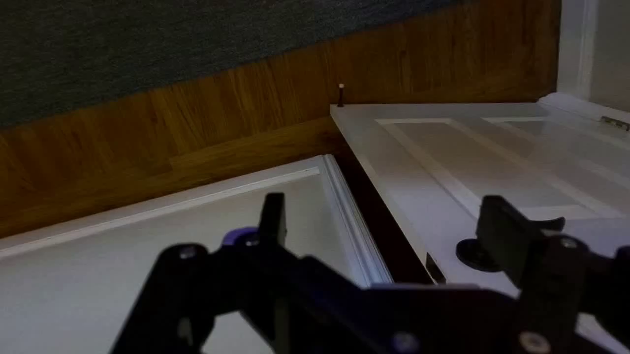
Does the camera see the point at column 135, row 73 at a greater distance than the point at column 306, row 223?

yep

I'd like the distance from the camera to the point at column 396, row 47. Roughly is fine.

1.2 m

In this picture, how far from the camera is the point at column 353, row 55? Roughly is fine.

1.2 m

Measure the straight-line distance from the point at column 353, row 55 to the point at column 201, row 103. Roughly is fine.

0.6 m

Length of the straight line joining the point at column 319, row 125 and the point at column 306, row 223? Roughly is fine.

0.5 m

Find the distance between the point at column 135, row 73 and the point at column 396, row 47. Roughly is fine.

0.9 m

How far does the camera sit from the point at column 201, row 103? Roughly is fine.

1.3 m

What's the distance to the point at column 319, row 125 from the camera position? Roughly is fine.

1.3 m

